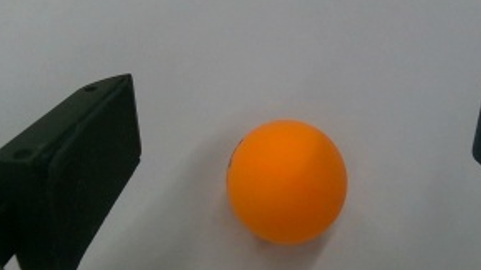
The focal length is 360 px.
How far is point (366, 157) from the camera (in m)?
0.15
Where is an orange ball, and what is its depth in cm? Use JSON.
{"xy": [287, 174], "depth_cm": 10.8}
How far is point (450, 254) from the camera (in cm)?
13.7
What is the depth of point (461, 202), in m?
0.15
